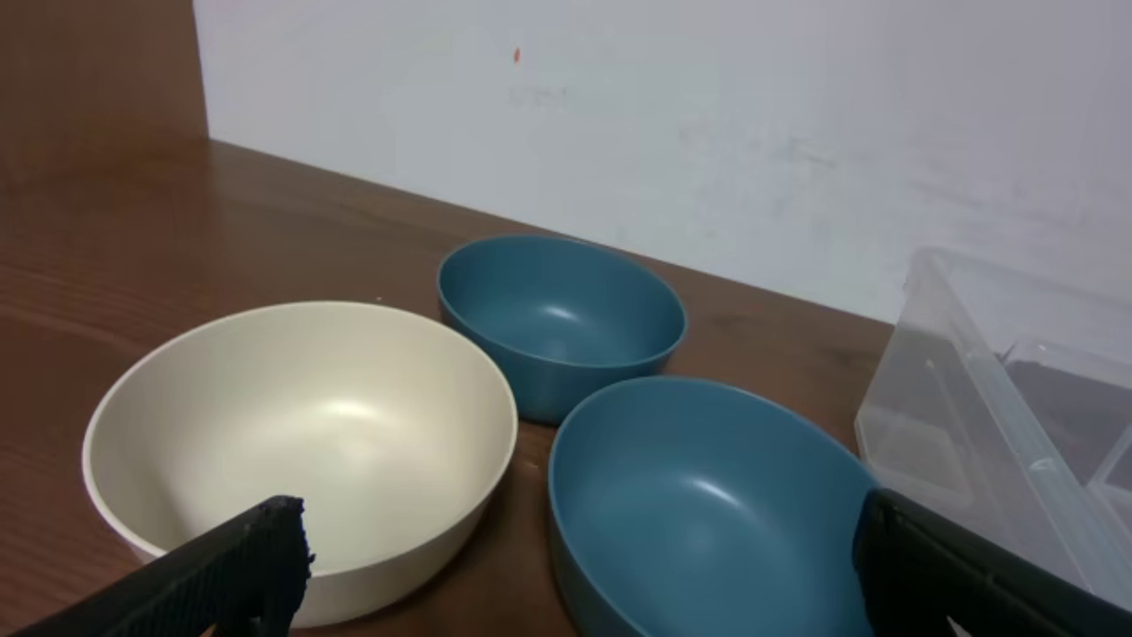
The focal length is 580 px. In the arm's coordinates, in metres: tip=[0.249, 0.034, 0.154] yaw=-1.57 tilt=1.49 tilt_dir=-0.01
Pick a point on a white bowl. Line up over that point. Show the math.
White bowl: pixel (331, 404)
Spot straight below the gripper: below the picture
Gap right in the picture ≈ -0.103 m
Gap up in the picture ≈ 0.188 m
Picture right, in the arm's axes = (cos(yaw), sin(yaw)) = (cos(-1.57), sin(-1.57)) = (0.001, -1.000)
Picture up, in the arm's axes = (-sin(yaw), cos(yaw)) = (1.000, 0.001)
Move = gap right × picture right + gap up × picture up = -0.103 × (0.001, -1.000) + 0.188 × (1.000, 0.001) = (0.188, 0.103) m
Target = tip + move = (0.249, 0.034) + (0.188, 0.103) = (0.437, 0.137) m
Length of the move = √(0.188² + 0.103²) = 0.214 m
Lined up before moving (within 0.02 m)? 0.214 ≥ 0.02, so no
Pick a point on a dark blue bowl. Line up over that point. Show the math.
Dark blue bowl: pixel (568, 312)
Spot straight below the gripper: below the picture
Gap right in the picture ≈ 0.033 m
Gap up in the picture ≈ 0.339 m
Picture right, in the arm's axes = (cos(yaw), sin(yaw)) = (cos(-1.57), sin(-1.57)) = (0.001, -1.000)
Picture up, in the arm's axes = (-sin(yaw), cos(yaw)) = (1.000, 0.001)
Move = gap right × picture right + gap up × picture up = 0.033 × (0.001, -1.000) + 0.339 × (1.000, 0.001) = (0.339, -0.033) m
Target = tip + move = (0.249, 0.034) + (0.339, -0.033) = (0.588, 0.001) m
Length of the move = √(0.339² + (-0.033)²) = 0.341 m
Lined up before moving (within 0.02 m)? 0.341 ≥ 0.02, so no
